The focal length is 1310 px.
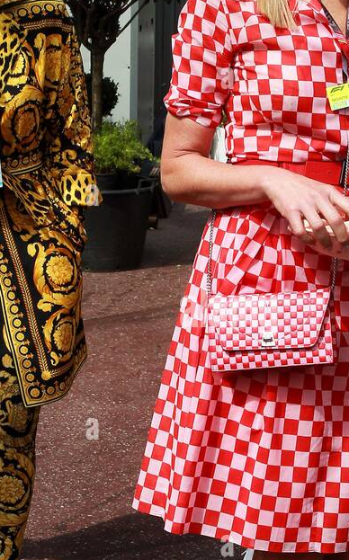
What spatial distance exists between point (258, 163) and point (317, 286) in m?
0.28

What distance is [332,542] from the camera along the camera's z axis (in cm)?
269

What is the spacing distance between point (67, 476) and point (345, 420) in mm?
2608

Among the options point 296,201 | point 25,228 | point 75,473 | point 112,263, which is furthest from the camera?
point 112,263

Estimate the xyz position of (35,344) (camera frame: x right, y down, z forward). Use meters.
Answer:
(-0.36, 0.17, 3.45)

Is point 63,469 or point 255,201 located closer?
point 255,201

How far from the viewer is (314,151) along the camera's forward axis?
8.65 ft

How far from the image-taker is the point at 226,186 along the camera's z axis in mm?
2609

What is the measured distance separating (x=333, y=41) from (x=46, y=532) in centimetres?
254

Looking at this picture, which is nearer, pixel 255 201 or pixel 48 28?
pixel 255 201

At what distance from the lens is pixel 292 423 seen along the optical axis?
267 centimetres

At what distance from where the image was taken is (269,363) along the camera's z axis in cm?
259

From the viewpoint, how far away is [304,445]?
8.75 feet

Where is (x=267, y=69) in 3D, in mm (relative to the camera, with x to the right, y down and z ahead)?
(182, -409, 2569)

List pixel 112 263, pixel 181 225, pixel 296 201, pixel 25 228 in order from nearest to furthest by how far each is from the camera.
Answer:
pixel 296 201 < pixel 25 228 < pixel 112 263 < pixel 181 225

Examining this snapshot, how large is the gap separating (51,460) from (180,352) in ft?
8.80

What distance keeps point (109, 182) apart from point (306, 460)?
629cm

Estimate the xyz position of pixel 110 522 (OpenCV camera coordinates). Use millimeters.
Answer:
(-233, 879, 4705)

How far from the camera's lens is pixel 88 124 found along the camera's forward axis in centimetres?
367

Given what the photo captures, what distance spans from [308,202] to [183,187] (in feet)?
1.06

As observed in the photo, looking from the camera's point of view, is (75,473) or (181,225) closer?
(75,473)

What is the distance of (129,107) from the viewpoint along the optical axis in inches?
556

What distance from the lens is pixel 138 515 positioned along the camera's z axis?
15.7ft
